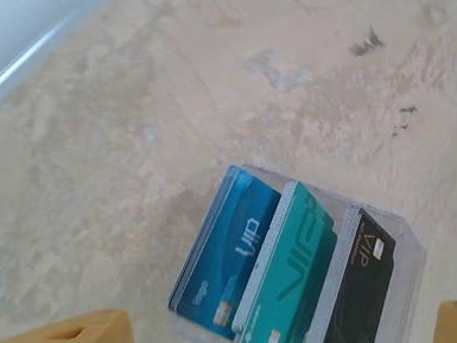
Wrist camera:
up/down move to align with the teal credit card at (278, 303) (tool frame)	down 10.8 centimeters
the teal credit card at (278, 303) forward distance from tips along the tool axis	11.9 centimeters
